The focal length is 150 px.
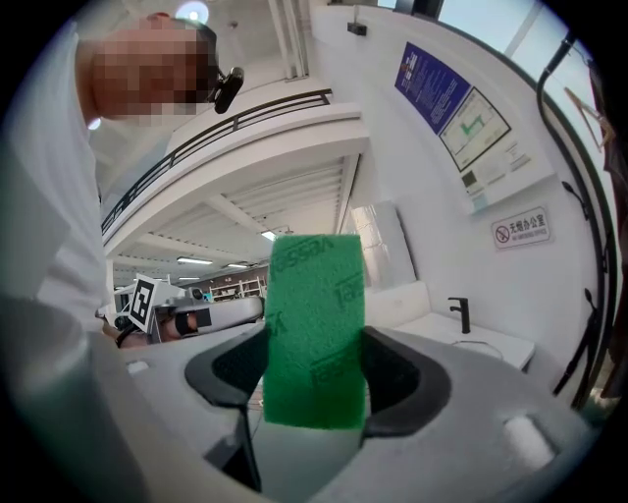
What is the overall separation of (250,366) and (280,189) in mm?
2443

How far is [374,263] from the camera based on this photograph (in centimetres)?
108.4

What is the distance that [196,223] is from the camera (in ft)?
7.85

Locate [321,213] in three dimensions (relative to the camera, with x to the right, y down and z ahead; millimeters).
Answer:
(142, -900, 3428)

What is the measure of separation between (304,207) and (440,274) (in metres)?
2.64

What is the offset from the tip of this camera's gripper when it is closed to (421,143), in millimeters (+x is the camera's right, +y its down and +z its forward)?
(632, -689, 541)

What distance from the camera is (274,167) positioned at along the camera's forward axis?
1.41m

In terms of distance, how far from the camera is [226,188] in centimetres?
149.5

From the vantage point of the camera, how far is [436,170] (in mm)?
624

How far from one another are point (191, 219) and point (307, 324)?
3166mm

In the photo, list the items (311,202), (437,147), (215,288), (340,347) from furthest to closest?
(215,288) → (311,202) → (437,147) → (340,347)

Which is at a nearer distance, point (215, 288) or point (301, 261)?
point (301, 261)

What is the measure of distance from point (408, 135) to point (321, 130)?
2.940 ft

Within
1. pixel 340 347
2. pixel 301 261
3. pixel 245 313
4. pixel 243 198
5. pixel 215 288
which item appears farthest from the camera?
pixel 215 288

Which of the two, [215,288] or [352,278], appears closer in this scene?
[352,278]

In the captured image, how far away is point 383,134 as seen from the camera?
0.97 m

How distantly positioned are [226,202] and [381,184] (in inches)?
82.11

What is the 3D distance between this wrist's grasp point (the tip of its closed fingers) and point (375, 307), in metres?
1.01

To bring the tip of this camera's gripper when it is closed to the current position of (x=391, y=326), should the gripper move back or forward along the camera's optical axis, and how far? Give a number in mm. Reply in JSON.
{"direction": "forward", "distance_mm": 800}

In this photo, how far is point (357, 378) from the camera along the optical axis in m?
0.07

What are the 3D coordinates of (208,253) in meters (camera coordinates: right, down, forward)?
(-3.075, 0.061, 3.732)

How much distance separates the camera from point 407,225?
3.496 ft

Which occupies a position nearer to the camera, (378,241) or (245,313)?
(245,313)

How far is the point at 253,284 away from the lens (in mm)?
6112

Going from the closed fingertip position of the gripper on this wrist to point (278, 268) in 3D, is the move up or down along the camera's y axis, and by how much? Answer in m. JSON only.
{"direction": "up", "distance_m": 0.041}

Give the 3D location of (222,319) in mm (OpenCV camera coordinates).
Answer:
(-95, 69, 129)

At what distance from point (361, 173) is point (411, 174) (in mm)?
1011
